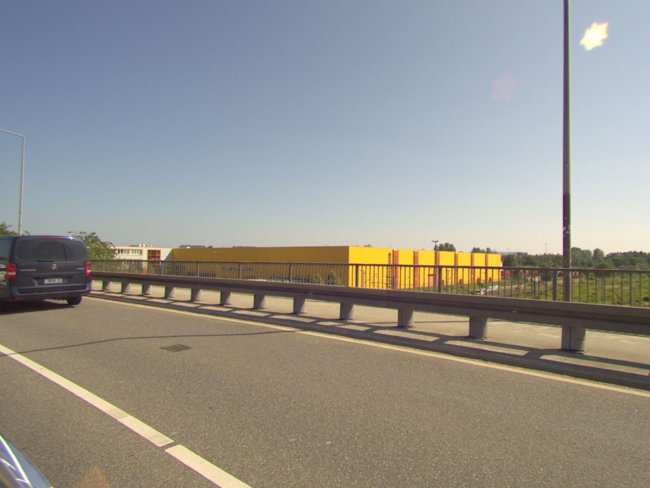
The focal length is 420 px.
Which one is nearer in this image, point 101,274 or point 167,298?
point 101,274

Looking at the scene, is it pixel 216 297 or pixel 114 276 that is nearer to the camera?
pixel 114 276

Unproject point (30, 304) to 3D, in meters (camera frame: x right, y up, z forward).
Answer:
(-6.29, -1.26, 9.44)

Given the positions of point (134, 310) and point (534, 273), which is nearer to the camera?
point (534, 273)

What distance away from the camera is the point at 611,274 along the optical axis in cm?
709

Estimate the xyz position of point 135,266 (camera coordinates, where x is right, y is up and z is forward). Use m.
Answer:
(-8.27, -0.95, 19.10)

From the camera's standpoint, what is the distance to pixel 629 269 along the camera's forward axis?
712 centimetres

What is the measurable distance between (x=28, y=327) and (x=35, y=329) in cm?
41

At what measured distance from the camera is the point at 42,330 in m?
8.12

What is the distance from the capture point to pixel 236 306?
34.4 feet

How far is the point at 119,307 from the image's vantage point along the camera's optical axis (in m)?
11.3

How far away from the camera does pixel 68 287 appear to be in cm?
977

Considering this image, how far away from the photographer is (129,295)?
13.4 metres

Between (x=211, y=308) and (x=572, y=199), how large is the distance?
8233 millimetres

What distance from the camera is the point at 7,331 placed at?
26.8 ft

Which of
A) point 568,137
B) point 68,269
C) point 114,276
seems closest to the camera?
point 568,137

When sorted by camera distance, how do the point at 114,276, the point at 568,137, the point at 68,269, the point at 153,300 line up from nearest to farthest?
1. the point at 568,137
2. the point at 68,269
3. the point at 114,276
4. the point at 153,300

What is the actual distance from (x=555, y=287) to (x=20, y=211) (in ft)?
99.1

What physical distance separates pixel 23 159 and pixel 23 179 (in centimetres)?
123

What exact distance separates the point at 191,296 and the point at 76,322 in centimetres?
413

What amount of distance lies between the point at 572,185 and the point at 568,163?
1.43ft

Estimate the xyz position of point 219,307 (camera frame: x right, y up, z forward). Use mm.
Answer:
(-2532, -1494, 10368)

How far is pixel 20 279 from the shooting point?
9.51 m
